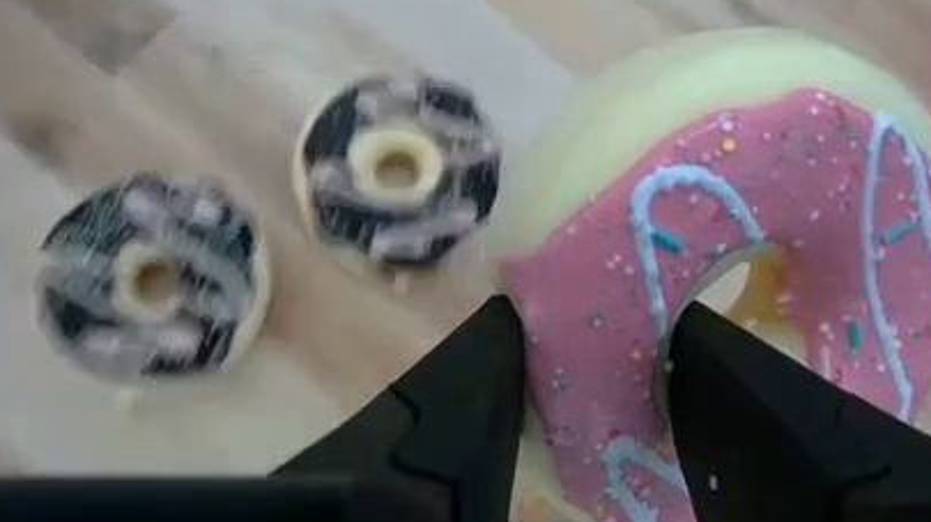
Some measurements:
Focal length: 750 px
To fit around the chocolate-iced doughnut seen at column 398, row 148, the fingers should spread 79 mm.
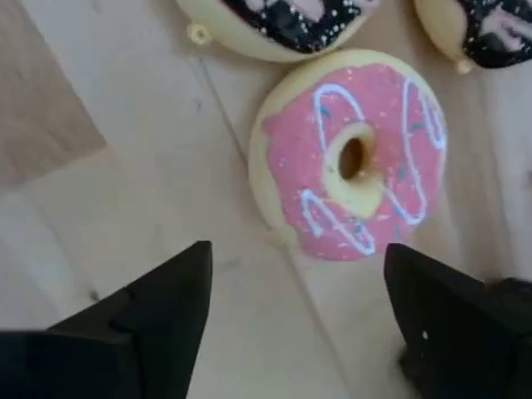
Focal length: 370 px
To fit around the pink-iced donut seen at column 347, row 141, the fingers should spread 77 mm.
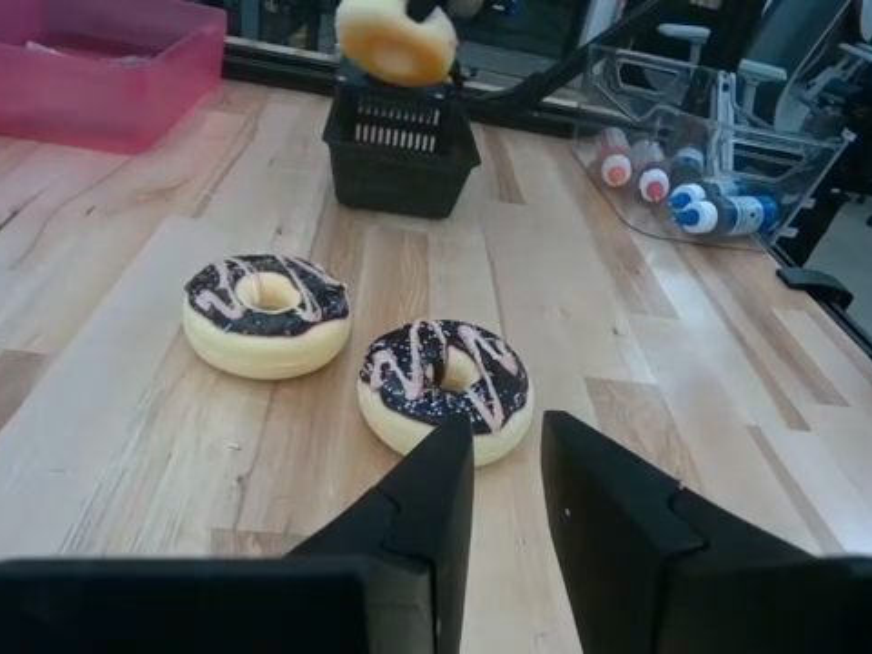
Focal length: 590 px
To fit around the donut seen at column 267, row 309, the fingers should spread 77 mm.
